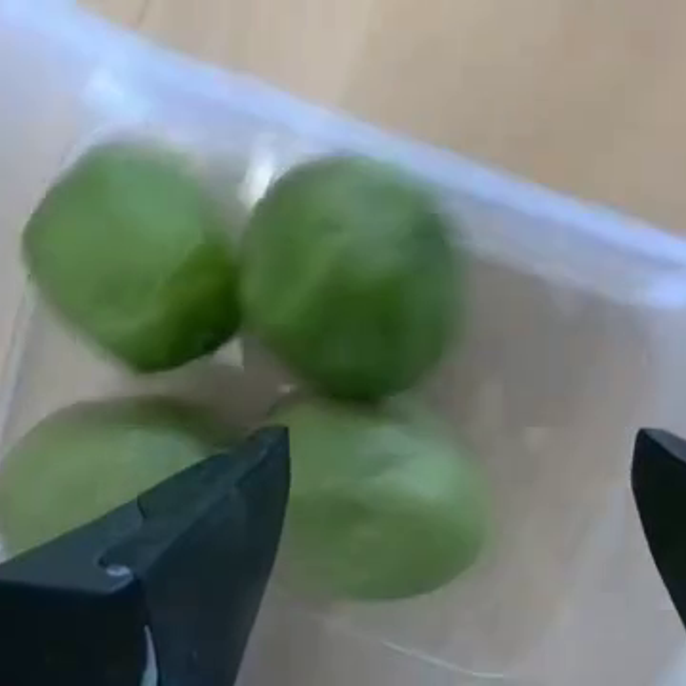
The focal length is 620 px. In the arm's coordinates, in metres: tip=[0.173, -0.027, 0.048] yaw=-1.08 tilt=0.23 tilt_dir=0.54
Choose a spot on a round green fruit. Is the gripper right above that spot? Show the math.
Round green fruit: pixel (349, 250)
Spot straight below the gripper: (426, 393)
Gap right in the picture ≈ -0.018 m
Gap up in the picture ≈ 0.037 m
Picture right, in the arm's axes = (cos(yaw), sin(yaw)) = (cos(-1.08), sin(-1.08)) = (0.471, -0.882)
Picture up, in the arm's axes = (-sin(yaw), cos(yaw)) = (0.882, 0.471)
Move = gap right · picture right + gap up · picture up = -0.018 · (0.471, -0.882) + 0.037 · (0.882, 0.471) = (0.024, 0.033) m
Target = tip + move = (0.173, -0.027) + (0.024, 0.033) = (0.197, 0.006) m
Length of the move = √(0.024² + 0.033²) = 0.041 m
Lined up (within 0.02 m)? 0.041 ≥ 0.02, so no
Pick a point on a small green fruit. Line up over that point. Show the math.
Small green fruit: pixel (387, 498)
Spot straight below the gripper: (426, 393)
Gap right in the picture ≈ -0.011 m
Gap up in the picture ≈ -0.016 m
Picture right, in the arm's axes = (cos(yaw), sin(yaw)) = (cos(-1.08), sin(-1.08)) = (0.471, -0.882)
Picture up, in the arm's axes = (-sin(yaw), cos(yaw)) = (0.882, 0.471)
Move = gap right · picture right + gap up · picture up = -0.011 · (0.471, -0.882) + (-0.016) · (0.882, 0.471) = (-0.019, 0.002) m
Target = tip + move = (0.173, -0.027) + (-0.019, 0.002) = (0.154, -0.025) m
Length of the move = √((-0.019)² + 0.002²) = 0.019 m
Lined up before moving (within 0.02 m)? 0.019 < 0.02, so yes
